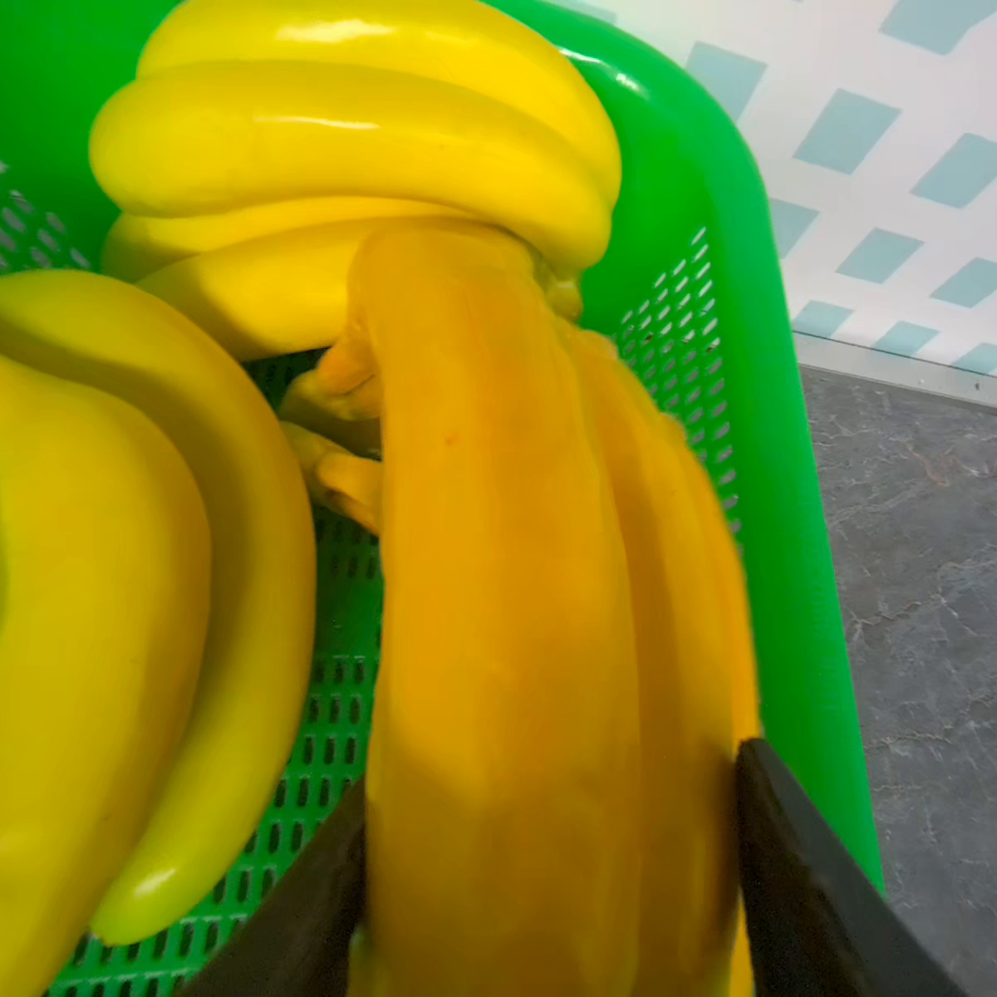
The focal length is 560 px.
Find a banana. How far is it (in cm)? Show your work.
Pixel: (214, 136)
Edges: (95, 119), (598, 188)
Span in pixels = sqrt((598 - 95)^2 + (188 - 119)^2) = 508 px
True span ≈ 13.9 cm
Depth = focal length * true span / span in pixels = 560 * 13.9 / 508 = 15.3 cm
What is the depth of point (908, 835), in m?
0.23
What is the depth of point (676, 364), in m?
0.20
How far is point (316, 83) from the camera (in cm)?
14.6
